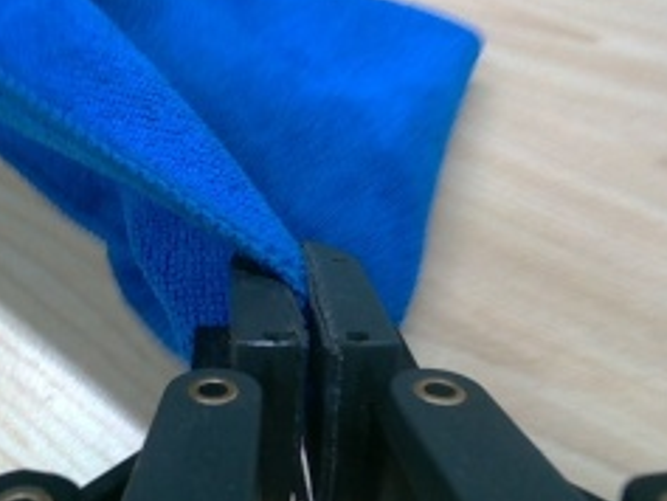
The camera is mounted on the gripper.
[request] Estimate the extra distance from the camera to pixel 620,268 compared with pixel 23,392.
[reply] about 3.5 cm
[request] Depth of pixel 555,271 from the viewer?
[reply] about 17.9 cm
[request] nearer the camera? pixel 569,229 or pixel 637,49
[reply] pixel 569,229
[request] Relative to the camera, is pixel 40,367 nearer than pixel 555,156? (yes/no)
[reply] yes
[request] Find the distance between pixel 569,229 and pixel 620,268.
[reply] about 1.7 cm
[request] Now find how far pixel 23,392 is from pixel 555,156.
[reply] about 17.4 cm
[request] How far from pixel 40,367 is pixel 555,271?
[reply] about 14.2 cm
